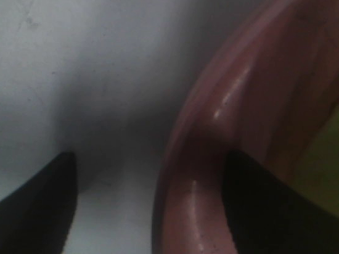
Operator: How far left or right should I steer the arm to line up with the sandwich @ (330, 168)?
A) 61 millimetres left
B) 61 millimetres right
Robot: B
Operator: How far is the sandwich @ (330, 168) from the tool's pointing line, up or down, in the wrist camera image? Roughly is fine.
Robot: 10 millimetres up.
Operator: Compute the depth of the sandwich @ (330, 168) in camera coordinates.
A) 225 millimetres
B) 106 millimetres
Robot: B
